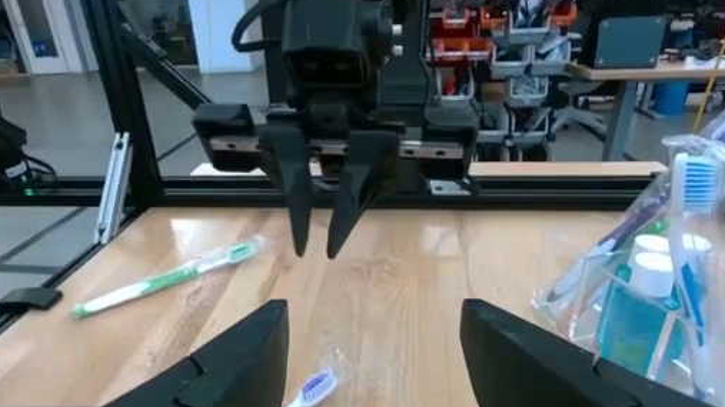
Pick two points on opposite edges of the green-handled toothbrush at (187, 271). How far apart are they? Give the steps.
Physical size ≈ 20.0 cm
Endpoints: (73, 312), (260, 245)
Apparent size = √((260 - 73)² + (312 - 245)²) = 199 px
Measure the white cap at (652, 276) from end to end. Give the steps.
Physical size ≈ 2.8 cm
Endpoints: (652, 253), (652, 297)
Apparent size = 297 - 253 = 44 px
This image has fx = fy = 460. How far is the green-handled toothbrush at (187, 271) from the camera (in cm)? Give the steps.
Depth = focal length · physical size / apparent size = 460 · 20.0 / 199 = 46.2 cm
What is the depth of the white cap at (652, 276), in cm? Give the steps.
Depth = focal length · physical size / apparent size = 460 · 2.8 / 44 = 29.3 cm
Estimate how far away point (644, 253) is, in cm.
29.9
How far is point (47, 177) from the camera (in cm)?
71.0
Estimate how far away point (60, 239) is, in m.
2.412
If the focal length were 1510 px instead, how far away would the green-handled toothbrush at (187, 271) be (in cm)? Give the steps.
Depth = focal length · physical size / apparent size = 1510 · 20.0 / 199 = 151.8 cm
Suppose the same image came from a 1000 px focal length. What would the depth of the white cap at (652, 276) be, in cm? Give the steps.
Depth = focal length · physical size / apparent size = 1000 · 2.8 / 44 = 63.6 cm
